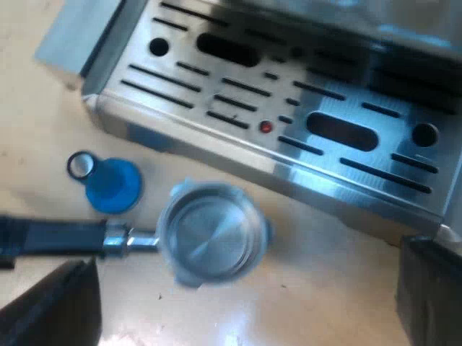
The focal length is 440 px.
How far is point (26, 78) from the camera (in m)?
0.448
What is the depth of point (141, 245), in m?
0.356
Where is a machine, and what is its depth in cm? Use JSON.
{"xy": [289, 123], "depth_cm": 33.9}
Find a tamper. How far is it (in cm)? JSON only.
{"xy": [111, 180], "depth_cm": 36.3}
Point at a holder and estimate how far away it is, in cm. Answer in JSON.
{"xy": [214, 234], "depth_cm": 27.8}
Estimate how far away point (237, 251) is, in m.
0.275
